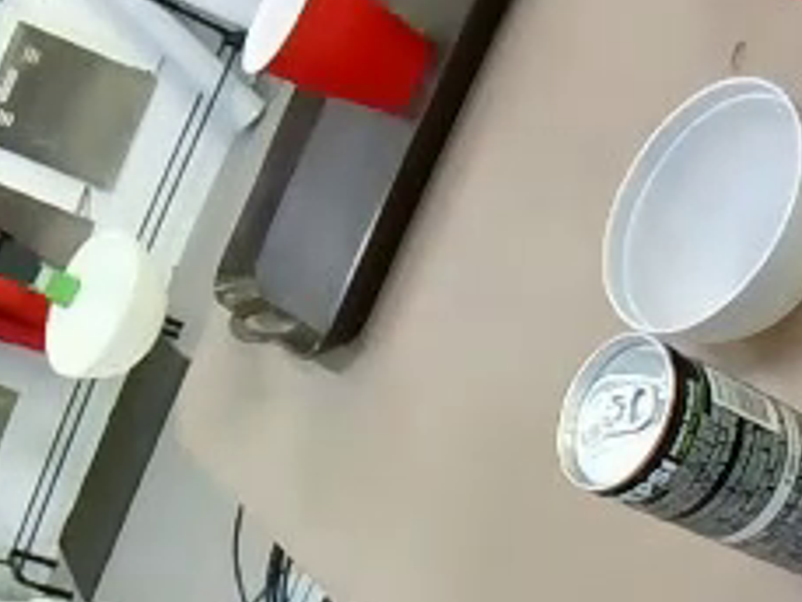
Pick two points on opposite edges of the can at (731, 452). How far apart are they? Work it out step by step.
True span ≈ 4.9 cm
Endpoints: (692, 531), (761, 393)
Apparent span = √((761 - 692)² + (531 - 393)²) = 154 px
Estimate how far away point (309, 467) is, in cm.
84.4
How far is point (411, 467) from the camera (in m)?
0.73
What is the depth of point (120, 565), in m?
4.10
